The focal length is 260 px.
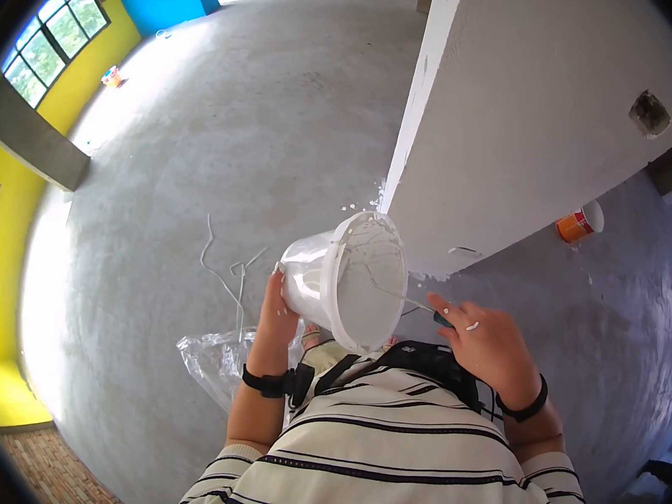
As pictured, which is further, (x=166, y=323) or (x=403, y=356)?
(x=166, y=323)

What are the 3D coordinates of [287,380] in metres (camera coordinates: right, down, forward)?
(-0.077, 0.198, 0.360)

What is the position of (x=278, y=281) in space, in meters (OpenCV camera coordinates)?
(-0.077, 0.040, 0.338)

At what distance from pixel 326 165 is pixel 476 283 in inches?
47.97

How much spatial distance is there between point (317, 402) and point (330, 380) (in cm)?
8.4

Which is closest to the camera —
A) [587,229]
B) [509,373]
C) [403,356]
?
[509,373]

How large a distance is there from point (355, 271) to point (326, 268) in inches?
6.94

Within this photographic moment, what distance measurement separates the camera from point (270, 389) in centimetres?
33.8

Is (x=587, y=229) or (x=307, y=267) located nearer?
(x=307, y=267)

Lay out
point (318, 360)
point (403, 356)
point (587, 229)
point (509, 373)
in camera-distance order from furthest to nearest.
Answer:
point (587, 229) > point (318, 360) > point (403, 356) > point (509, 373)

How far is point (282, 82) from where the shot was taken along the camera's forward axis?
187.5 centimetres

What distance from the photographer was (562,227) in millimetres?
1335

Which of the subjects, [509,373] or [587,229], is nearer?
[509,373]

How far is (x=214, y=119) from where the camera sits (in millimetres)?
1740

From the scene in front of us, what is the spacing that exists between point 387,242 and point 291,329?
0.196m

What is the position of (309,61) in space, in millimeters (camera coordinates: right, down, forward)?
(-264, -1755, 1901)

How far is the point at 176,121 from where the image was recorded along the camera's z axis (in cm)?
174.4

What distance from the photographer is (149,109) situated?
1.801m

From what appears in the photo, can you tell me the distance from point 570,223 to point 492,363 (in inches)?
70.10

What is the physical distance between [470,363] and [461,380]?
15.4cm

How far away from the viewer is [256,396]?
32.8cm

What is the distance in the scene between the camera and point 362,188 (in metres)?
1.637

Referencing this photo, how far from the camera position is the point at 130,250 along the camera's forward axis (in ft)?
4.979
